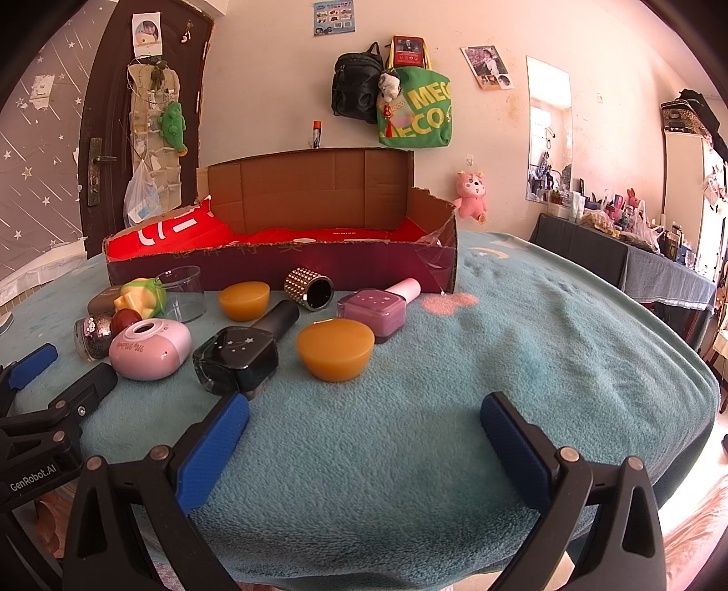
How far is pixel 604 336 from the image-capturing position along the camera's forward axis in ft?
0.515

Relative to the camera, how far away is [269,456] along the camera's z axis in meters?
0.086

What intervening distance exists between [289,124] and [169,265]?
1.259m

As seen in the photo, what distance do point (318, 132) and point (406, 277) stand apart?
44.54 inches

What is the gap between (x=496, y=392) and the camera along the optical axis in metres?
0.099

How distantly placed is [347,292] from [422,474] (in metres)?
0.160

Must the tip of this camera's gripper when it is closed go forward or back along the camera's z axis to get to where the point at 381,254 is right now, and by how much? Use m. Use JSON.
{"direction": "forward", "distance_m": 0.070}

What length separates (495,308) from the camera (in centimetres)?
20.1

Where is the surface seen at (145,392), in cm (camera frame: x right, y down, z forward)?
(-11.1, 3.9, 10.6)

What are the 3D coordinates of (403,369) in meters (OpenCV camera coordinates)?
(0.019, 0.026, 0.134)

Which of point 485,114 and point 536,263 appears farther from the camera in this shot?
point 485,114

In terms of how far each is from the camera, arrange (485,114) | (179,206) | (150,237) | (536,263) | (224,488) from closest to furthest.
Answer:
(224,488) → (150,237) → (536,263) → (485,114) → (179,206)

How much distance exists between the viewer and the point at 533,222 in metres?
1.226

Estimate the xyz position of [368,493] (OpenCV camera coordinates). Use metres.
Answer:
(0.001, 0.057, 0.076)

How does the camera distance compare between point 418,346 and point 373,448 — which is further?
point 418,346

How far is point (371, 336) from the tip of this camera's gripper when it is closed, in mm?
27

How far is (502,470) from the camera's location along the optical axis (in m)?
0.080

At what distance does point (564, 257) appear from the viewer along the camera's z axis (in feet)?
3.242

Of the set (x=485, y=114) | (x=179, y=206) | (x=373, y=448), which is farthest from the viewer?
(x=179, y=206)

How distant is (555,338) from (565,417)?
0.263ft

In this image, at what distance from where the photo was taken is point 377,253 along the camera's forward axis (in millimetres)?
199

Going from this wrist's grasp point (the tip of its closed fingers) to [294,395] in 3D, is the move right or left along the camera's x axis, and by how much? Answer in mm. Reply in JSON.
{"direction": "left", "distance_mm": 32}

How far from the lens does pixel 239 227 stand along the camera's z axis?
0.438 m

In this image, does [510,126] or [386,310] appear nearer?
[386,310]

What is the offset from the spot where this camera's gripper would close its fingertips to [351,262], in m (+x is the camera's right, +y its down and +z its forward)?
(-0.011, -0.076, 0.075)

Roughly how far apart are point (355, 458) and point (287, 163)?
44.2 centimetres

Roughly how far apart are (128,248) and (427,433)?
35.4cm
